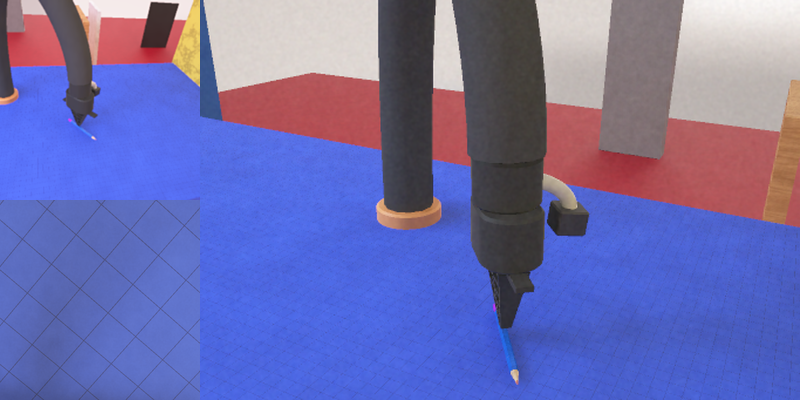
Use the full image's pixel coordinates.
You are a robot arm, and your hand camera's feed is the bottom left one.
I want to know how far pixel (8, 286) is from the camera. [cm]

~10.6 centimetres.

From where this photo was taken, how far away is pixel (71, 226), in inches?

~4.3 inches.

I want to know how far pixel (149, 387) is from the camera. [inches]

~4.6 inches.

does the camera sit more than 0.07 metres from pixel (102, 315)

Yes.

